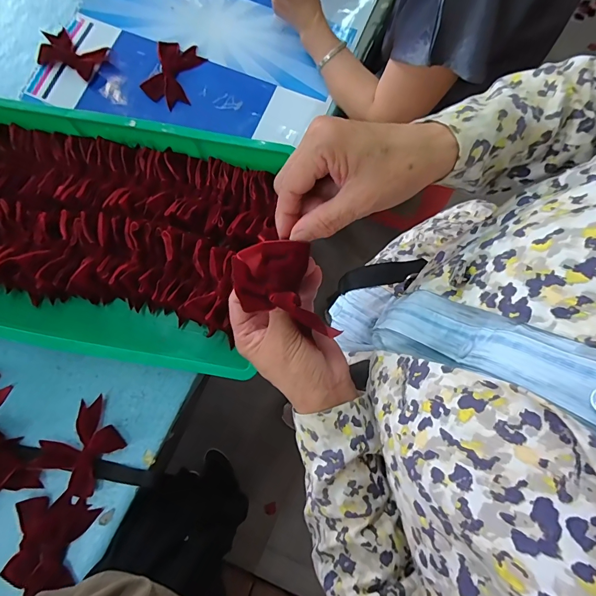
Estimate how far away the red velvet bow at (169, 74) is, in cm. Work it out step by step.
Edges: (195, 46), (169, 110)
Real span ≈ 13.1 cm
Span in the image = √((195 − 169)² + (110 − 46)²) = 69 px
Focal length ≈ 360 px
Distance = focal length × real span / span in the image = 360 × 13.1 / 69 = 68.3 cm
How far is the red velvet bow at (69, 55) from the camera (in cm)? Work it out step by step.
Edges: (42, 32), (108, 56)
Real span ≈ 13.4 cm
Span in the image = √((108 − 42)² + (56 − 32)²) = 70 px
Distance = focal length × real span / span in the image = 360 × 13.4 / 70 = 68.9 cm
